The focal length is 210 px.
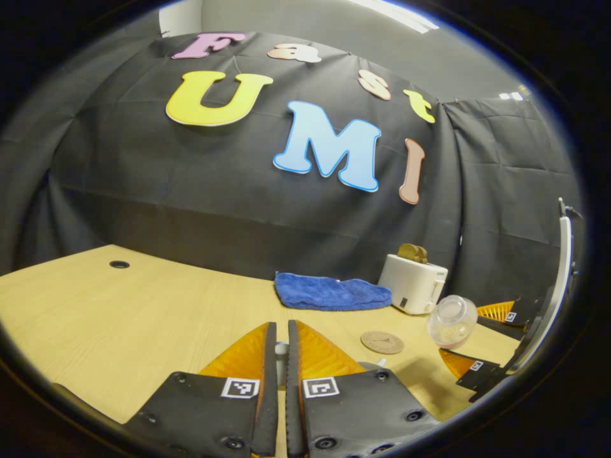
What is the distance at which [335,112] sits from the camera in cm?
69.0

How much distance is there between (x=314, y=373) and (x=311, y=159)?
2.258 ft

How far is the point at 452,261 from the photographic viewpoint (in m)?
0.808

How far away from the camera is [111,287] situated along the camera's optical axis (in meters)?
0.254

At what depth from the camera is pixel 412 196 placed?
2.672 feet

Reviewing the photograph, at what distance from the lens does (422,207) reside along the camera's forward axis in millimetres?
840

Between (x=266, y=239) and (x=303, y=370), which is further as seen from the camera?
(x=266, y=239)

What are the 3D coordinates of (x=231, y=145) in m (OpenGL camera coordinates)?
(-0.229, 0.314, -0.580)

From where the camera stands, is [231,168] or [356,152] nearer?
[231,168]

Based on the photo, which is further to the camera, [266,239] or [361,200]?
[361,200]

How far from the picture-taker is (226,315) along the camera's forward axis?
0.332 metres

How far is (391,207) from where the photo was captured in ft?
2.532

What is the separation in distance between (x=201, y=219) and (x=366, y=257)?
0.602 metres

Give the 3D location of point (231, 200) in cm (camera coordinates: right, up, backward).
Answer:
(-22.5, 10.1, -58.9)

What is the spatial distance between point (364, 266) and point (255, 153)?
59.7cm

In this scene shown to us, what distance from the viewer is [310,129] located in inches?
26.01

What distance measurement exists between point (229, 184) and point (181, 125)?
311 mm
